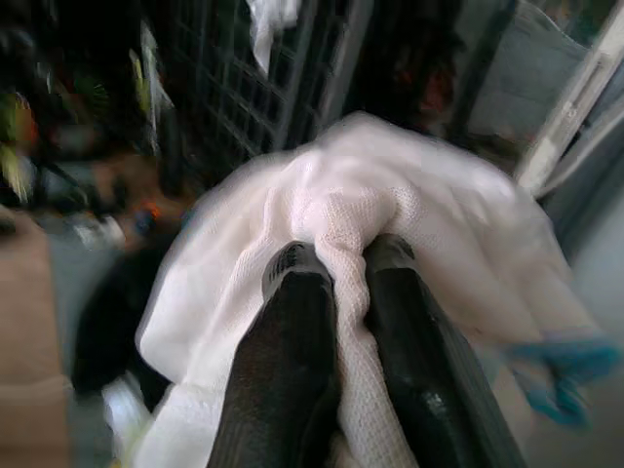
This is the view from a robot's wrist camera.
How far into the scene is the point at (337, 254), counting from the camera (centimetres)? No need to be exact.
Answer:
~8 centimetres
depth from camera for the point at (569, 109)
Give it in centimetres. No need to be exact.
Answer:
~71 centimetres
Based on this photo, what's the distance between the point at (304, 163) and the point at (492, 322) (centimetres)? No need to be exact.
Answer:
~8 centimetres
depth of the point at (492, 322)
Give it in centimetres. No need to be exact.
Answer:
~12 centimetres
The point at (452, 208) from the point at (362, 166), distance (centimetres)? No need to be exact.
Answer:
~3 centimetres
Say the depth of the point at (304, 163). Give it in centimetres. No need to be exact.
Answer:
~13 centimetres
